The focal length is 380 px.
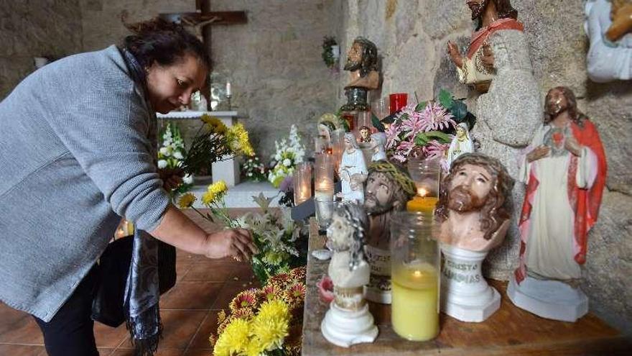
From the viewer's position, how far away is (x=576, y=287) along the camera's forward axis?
0.68 m

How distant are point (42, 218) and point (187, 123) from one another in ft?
15.6

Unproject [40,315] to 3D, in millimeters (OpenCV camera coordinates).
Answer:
(-791, 394, 1099)

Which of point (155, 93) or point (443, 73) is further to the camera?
point (443, 73)

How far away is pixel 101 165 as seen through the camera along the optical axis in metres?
0.91

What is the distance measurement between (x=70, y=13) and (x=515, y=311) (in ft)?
21.2

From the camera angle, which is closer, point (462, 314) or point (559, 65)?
point (462, 314)

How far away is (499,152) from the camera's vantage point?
88cm

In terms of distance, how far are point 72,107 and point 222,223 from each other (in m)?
2.20

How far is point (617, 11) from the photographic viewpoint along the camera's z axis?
0.58 metres

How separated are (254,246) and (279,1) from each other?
519 cm

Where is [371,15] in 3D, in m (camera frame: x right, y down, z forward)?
(0.43, -1.24, 2.92)

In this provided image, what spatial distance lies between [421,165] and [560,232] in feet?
1.48

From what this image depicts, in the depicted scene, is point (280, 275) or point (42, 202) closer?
point (42, 202)

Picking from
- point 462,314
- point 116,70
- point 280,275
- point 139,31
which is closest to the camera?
point 462,314

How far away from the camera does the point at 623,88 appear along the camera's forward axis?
2.21 feet

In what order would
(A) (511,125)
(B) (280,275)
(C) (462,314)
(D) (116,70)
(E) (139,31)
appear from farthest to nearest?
(B) (280,275)
(E) (139,31)
(D) (116,70)
(A) (511,125)
(C) (462,314)

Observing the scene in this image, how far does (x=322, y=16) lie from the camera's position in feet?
18.1

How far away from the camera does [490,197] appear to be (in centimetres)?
69

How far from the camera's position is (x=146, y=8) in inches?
217

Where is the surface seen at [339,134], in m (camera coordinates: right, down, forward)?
(0.11, -0.20, 1.74)

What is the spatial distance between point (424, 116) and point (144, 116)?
31.2 inches

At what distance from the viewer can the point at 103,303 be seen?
127cm
